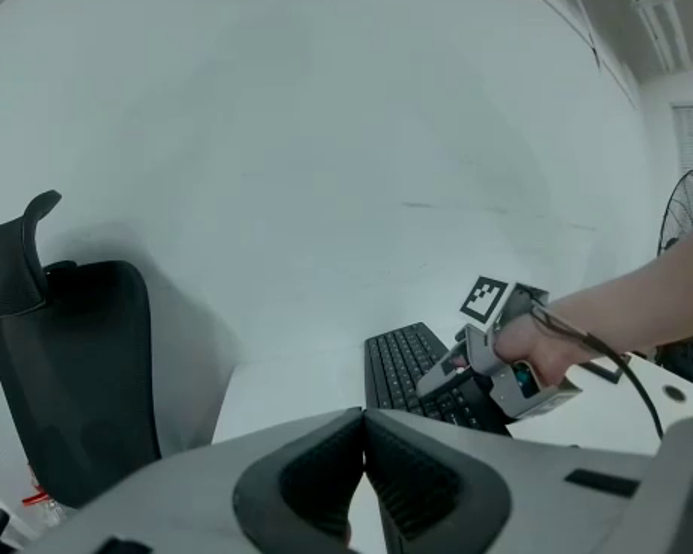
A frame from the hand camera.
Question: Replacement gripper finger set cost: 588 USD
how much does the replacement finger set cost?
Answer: 588 USD

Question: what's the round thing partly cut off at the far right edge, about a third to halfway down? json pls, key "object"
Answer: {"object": "fan"}

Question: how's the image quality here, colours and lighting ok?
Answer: It's a bit soft and washed out, with a cool greenish tint and fairly even indoor light.

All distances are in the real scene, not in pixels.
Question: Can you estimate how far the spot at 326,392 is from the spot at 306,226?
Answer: Straight line: 30.2 centimeters.

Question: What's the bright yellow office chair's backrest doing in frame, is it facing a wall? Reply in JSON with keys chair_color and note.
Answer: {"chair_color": "black", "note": "The chair isn't yellow; it's black and stands in front of a pale wall."}

